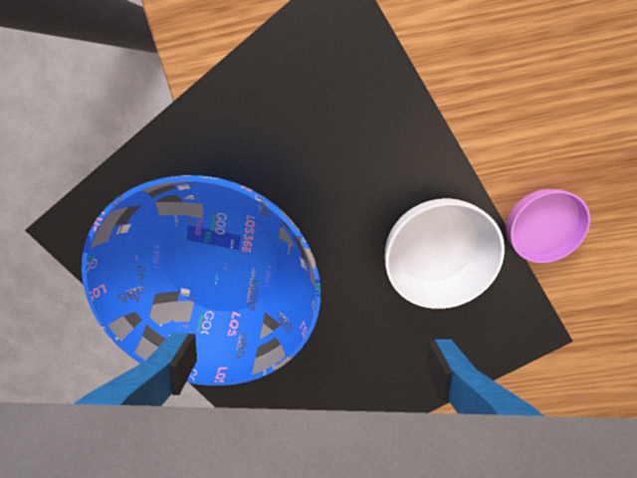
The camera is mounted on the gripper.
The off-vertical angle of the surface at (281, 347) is 23 degrees.
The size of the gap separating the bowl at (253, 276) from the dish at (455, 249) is 2 inches.
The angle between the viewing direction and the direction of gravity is 22 degrees.
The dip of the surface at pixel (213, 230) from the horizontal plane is 0 degrees.
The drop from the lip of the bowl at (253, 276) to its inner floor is 2 inches.
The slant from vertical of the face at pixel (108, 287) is 26 degrees.
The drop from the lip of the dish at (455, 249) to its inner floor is 1 inch.
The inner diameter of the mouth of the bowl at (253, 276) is 6 inches.
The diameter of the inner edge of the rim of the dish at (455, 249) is 3 inches.
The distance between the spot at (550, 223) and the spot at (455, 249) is 3 inches.
